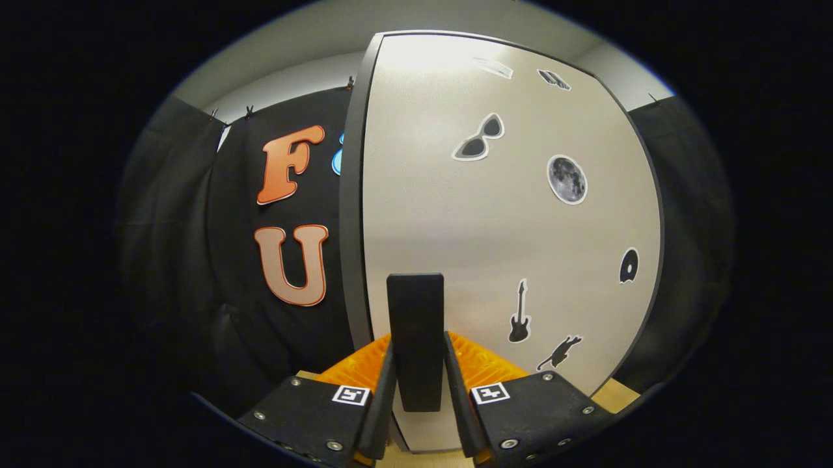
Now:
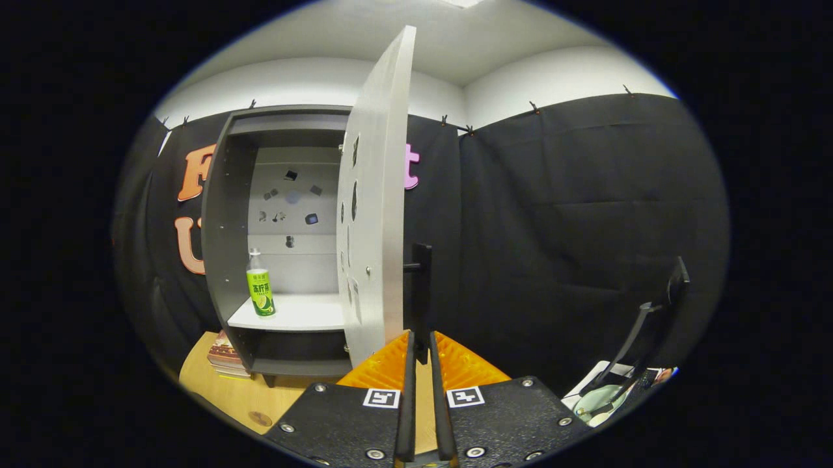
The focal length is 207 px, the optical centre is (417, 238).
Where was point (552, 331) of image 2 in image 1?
out of view
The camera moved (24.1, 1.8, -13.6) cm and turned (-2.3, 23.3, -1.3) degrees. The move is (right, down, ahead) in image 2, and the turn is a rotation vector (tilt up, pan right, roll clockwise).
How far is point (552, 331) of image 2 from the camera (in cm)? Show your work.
Same point in image 1: out of view, so can't triangulate
Depth by eye ≈ 32.2 cm
